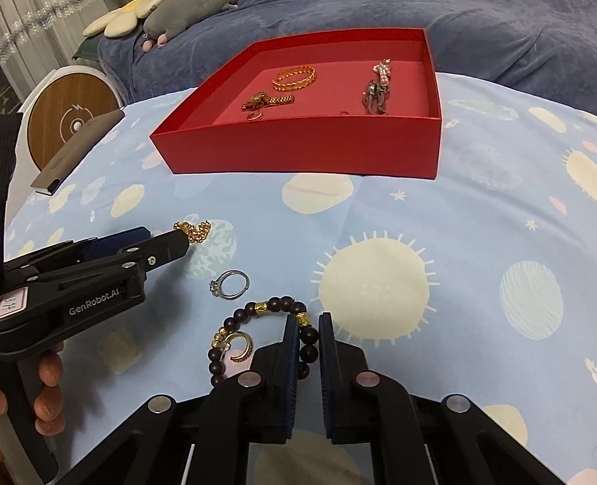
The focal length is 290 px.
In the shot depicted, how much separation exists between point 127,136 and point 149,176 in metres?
0.171

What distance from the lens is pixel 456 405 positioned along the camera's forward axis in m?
0.060

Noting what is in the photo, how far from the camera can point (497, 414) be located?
0.316 feet

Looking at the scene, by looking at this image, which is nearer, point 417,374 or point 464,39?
point 417,374

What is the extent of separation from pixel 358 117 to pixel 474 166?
97mm

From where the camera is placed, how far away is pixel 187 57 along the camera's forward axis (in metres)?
0.809

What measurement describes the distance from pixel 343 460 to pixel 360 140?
0.181 m

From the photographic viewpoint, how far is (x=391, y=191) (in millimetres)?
189

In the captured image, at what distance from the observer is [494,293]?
0.433ft

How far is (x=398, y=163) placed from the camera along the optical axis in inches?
7.29

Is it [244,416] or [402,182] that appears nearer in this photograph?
[244,416]

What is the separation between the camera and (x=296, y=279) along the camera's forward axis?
0.169m

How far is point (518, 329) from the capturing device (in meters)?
0.117

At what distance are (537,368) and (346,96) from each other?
29.2 centimetres

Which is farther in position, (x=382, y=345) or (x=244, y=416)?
(x=382, y=345)

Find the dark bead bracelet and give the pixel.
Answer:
(259, 327)

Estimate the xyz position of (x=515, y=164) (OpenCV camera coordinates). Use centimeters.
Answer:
(16.7, -6.1, 17.6)

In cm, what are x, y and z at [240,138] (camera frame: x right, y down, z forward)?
(-4.3, -7.8, 20.7)
